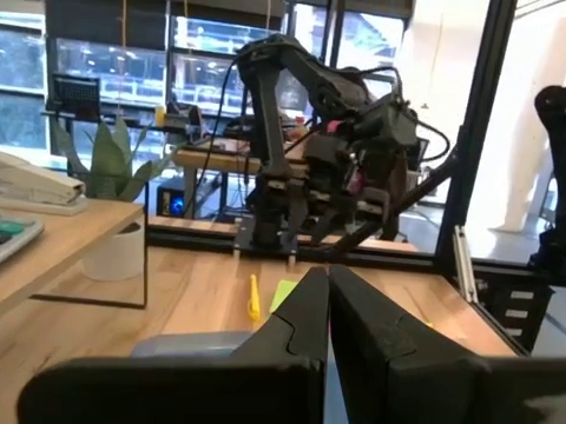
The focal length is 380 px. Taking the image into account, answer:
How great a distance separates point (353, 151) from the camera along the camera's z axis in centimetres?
53.0

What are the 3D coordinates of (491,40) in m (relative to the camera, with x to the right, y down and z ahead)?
(0.374, -0.308, 0.675)

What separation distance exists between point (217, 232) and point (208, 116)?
120.76 inches

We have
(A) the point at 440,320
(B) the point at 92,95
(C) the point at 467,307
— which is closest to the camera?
(A) the point at 440,320

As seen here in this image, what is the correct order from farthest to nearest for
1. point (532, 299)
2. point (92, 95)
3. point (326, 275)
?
point (92, 95), point (532, 299), point (326, 275)

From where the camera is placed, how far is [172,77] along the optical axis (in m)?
3.70

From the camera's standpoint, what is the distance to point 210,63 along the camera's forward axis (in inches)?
145.61

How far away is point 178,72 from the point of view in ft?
12.11

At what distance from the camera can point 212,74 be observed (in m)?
3.72

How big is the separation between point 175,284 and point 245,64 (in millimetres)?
430

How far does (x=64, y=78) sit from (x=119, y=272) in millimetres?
3631

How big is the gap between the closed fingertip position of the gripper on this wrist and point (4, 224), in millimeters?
330

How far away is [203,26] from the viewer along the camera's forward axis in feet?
11.93

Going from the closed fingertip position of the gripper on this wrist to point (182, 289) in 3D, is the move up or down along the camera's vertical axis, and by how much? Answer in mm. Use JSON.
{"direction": "down", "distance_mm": 101}

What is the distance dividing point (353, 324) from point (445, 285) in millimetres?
723

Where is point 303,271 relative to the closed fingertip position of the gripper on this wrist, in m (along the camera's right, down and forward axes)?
(0.026, 0.092, 0.609)

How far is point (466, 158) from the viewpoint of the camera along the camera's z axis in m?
0.71

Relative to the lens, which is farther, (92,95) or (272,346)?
(92,95)

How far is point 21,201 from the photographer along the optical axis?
0.42 metres

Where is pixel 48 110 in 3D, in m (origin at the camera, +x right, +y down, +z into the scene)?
(-2.149, -0.936, 3.536)

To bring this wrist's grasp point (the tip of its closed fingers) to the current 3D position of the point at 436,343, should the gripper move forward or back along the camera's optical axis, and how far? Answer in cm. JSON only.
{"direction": "back", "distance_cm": 4.8}

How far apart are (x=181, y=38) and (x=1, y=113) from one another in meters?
1.83

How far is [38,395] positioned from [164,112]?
3.74m

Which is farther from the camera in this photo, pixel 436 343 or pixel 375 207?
pixel 375 207

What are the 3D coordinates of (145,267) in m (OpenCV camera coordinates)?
(-0.187, 0.077, 0.524)

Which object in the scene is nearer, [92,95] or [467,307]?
[467,307]

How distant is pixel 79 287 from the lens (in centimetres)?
56.8
